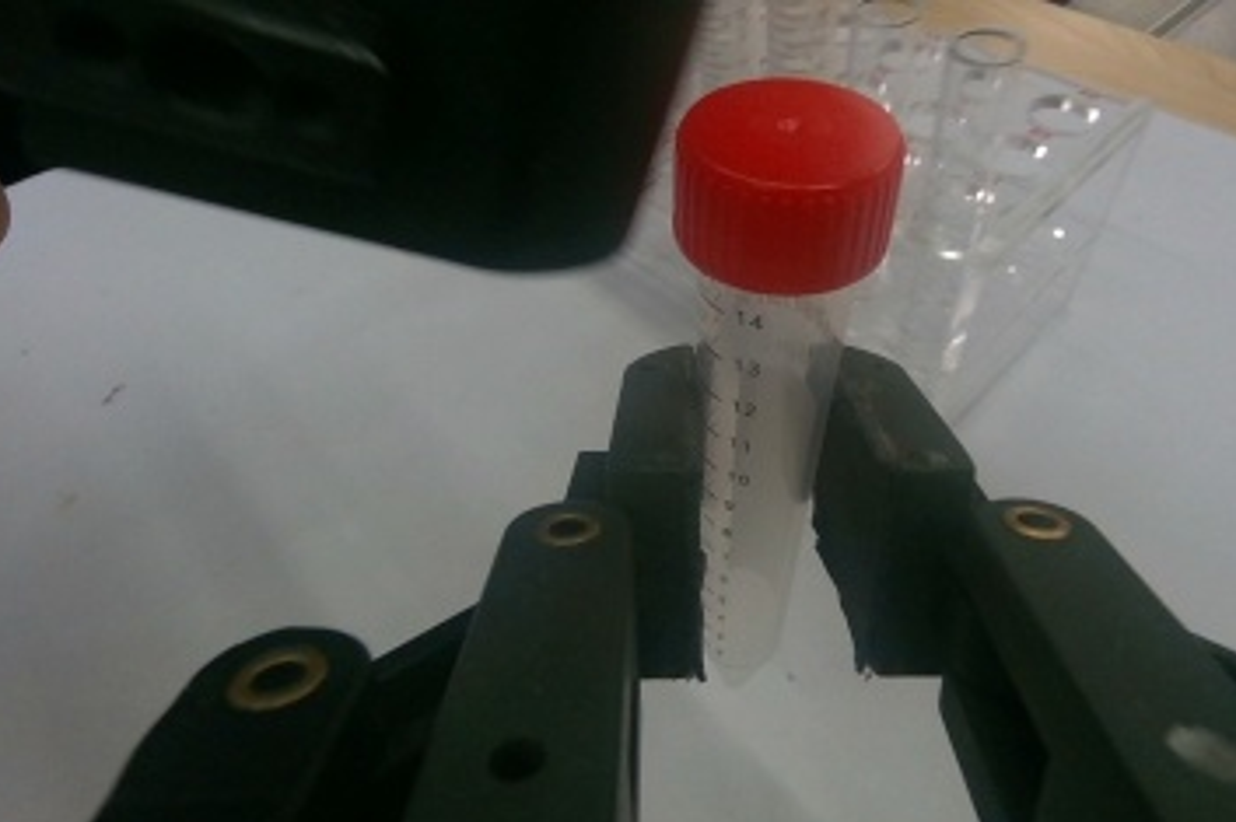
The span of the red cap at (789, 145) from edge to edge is 17 millimeters.
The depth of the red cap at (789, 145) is 57 millimeters.
